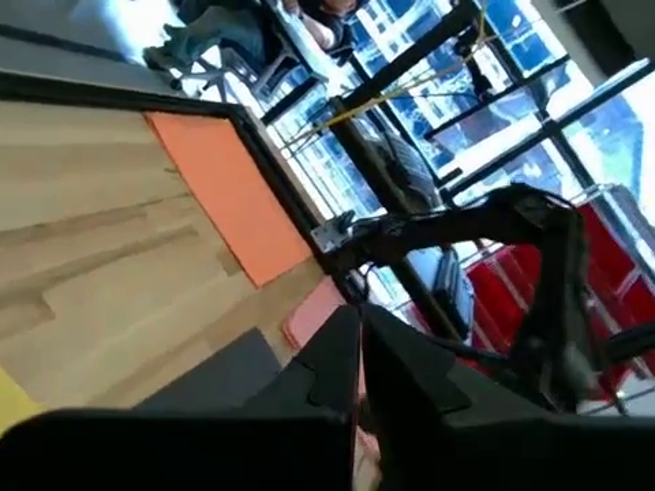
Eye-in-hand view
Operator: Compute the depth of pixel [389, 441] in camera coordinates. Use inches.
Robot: Approx. 3.1in
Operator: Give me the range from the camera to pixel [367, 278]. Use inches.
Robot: Approx. 35.4in
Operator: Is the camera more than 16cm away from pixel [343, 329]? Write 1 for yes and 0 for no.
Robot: 0
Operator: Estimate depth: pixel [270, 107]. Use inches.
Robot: Approx. 97.7in
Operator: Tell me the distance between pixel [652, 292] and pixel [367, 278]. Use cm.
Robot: Approx. 243.3cm
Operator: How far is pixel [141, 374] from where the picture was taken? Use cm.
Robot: Approx. 40.4cm
